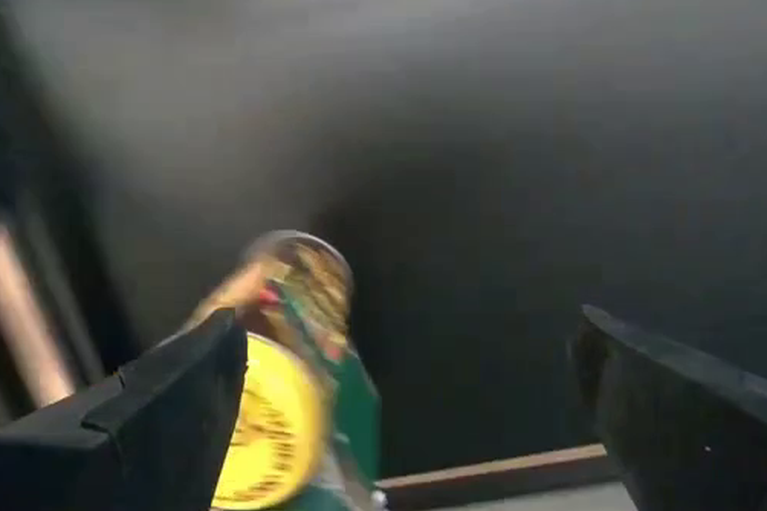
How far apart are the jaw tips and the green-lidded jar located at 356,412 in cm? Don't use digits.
nine centimetres
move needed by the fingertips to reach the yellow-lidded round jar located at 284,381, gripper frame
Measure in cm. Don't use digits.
three centimetres left, two centimetres down, one centimetre forward
